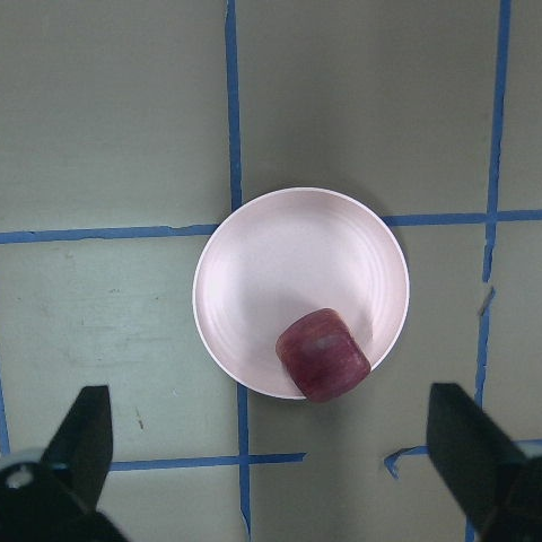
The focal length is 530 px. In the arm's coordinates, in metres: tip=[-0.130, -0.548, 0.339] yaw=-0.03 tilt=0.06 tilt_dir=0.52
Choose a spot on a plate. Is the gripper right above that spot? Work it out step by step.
Plate: at (300, 251)
Where the gripper would land: (233, 248)
Offset right in the picture ~ 0.063 m
Offset up in the picture ~ -0.004 m
Picture right, in the arm's axes = (cos(yaw), sin(yaw)) = (cos(-0.03), sin(-0.03)) = (1.000, -0.030)
Picture up, in the arm's axes = (-sin(yaw), cos(yaw)) = (0.030, 1.000)
Move = offset right * picture right + offset up * picture up = 0.063 * (1.000, -0.030) + (-0.004) * (0.030, 1.000) = (0.063, -0.006) m
Goal = tip + move = (-0.130, -0.548) + (0.063, -0.006) = (-0.067, -0.554) m
Distance to move = sqrt(0.063**2 + (-0.006)**2) = 0.063 m
Lined up (within 0.02 m)? 0.063 >= 0.02, so no
